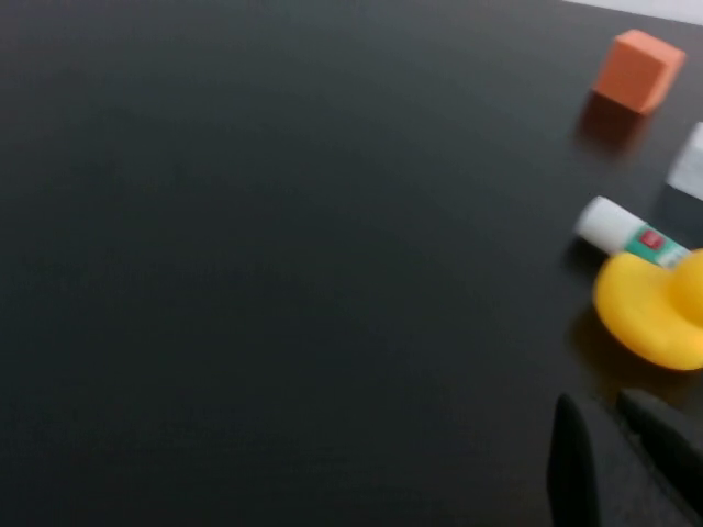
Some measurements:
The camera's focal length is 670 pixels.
If I'm looking through this camera, how far away is pixel (216,477)? A rough figure will do.
Answer:
18 cm
Depth to the rubber duck at (657,312), please. A rough figure will do.
Answer:
24 cm
How far is pixel (140,499) from where the picture was taken? A rough figure will do.
Answer:
17 cm
From the camera's point of view, which is nearer: pixel (648,78) or pixel (242,192)?
Answer:
Pixel (242,192)
Let me know the depth of pixel (347,235). A rough figure will do.
Answer:
27 cm
Tell me the distance from the viewpoint to pixel (466,92). A rough figure will do.
Answer:
41 cm
